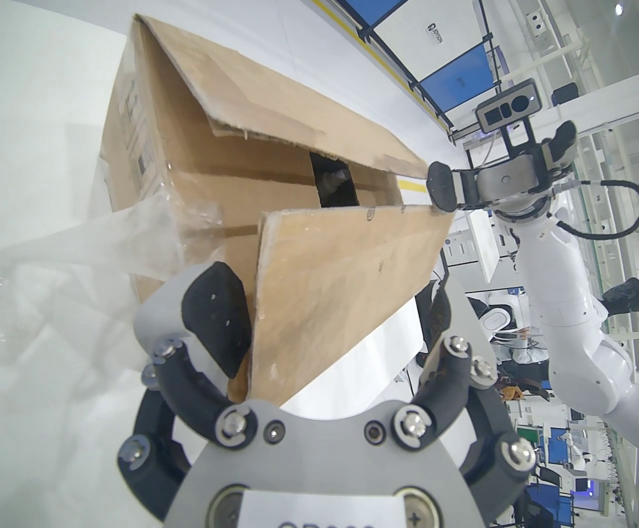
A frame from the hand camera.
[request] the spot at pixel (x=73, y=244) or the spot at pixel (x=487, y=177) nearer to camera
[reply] the spot at pixel (x=73, y=244)
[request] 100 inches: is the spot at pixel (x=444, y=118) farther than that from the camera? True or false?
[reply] true
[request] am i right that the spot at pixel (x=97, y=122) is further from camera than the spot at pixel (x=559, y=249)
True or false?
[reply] false
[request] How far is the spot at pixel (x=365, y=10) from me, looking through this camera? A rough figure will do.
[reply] 84 inches
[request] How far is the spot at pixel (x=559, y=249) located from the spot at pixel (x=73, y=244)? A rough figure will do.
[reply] 21 inches
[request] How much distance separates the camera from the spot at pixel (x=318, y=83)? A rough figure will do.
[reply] 65 inches
